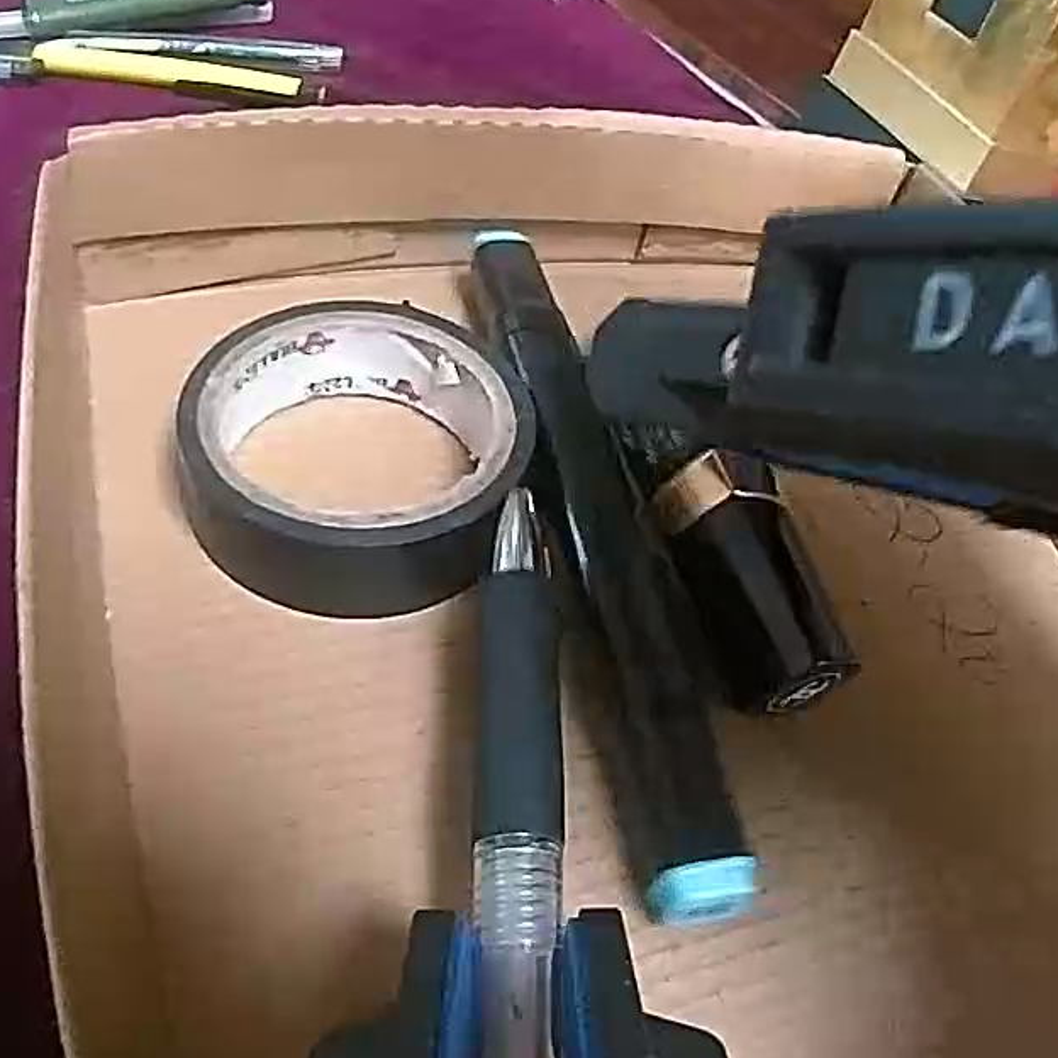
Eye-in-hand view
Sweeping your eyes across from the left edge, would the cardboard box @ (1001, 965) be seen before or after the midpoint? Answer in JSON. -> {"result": "after"}
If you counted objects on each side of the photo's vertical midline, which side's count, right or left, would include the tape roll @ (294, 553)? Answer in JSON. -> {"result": "left"}
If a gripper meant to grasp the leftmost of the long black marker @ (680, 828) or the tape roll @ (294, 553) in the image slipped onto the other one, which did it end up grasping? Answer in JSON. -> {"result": "the long black marker"}
